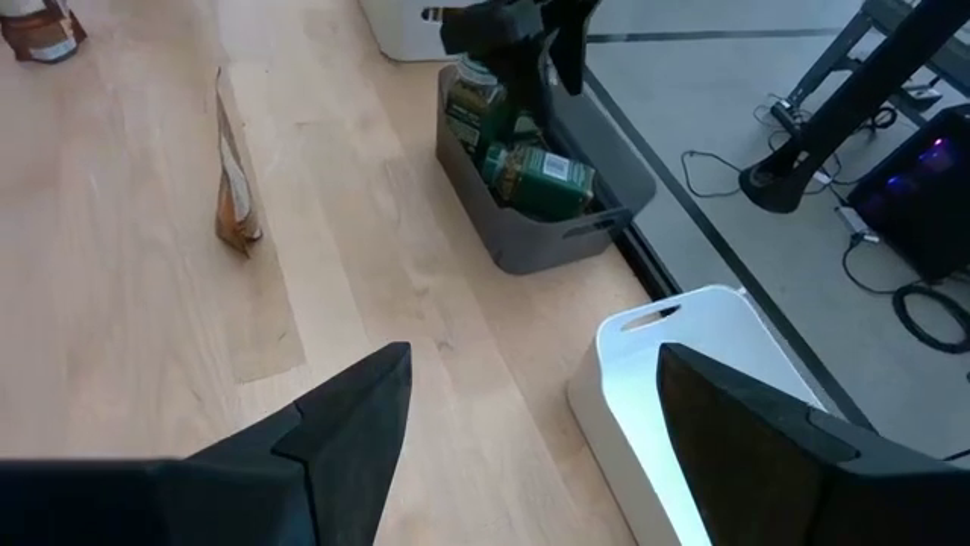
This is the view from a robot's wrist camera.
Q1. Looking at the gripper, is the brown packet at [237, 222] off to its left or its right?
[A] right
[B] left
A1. [B]

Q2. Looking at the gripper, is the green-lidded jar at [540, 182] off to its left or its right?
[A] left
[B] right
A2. [B]

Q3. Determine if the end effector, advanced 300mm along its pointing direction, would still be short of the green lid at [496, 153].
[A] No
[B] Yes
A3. [B]

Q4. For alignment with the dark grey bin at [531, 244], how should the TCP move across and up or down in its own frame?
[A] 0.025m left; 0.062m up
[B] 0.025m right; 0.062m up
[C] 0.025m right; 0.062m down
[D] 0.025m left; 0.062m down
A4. [C]

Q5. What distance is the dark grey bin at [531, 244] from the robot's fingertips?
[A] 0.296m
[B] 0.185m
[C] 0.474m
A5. [A]

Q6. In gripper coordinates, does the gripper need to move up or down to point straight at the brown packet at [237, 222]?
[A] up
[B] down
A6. [B]

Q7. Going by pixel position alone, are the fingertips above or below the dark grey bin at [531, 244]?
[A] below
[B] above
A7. [A]

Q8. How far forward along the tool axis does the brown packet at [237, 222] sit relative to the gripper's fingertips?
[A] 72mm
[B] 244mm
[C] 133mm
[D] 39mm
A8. [B]

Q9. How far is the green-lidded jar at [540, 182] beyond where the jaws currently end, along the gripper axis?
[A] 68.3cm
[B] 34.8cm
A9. [B]

